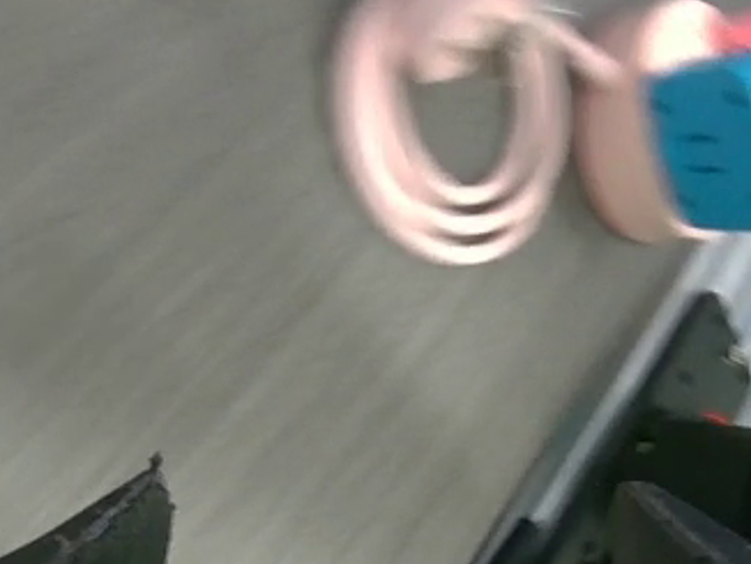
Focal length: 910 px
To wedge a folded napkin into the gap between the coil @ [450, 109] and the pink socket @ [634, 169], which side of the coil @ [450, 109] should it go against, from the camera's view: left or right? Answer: right
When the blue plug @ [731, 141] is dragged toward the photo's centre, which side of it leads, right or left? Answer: left
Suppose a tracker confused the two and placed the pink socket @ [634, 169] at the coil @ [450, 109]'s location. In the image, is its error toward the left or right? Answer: left
